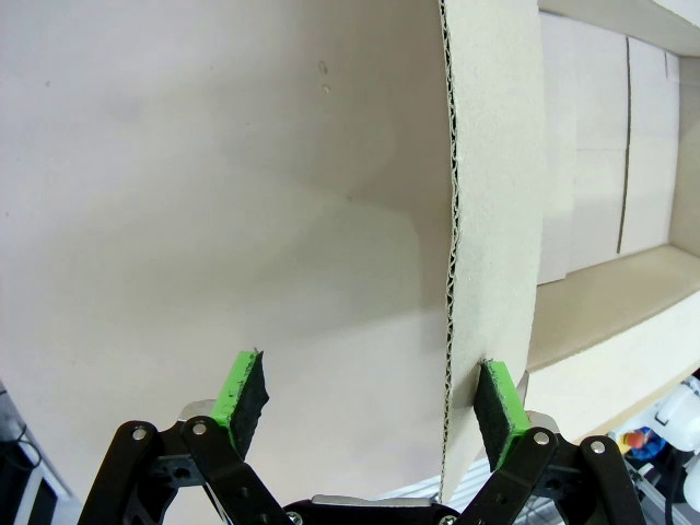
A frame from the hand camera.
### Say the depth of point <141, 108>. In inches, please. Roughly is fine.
roughly 9 in

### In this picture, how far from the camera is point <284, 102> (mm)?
roughly 242 mm

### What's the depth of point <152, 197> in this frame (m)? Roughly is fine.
roughly 0.24 m

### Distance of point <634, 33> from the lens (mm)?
roughly 274 mm

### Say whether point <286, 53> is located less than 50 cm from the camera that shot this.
yep

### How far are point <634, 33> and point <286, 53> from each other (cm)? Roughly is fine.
roughly 35 cm

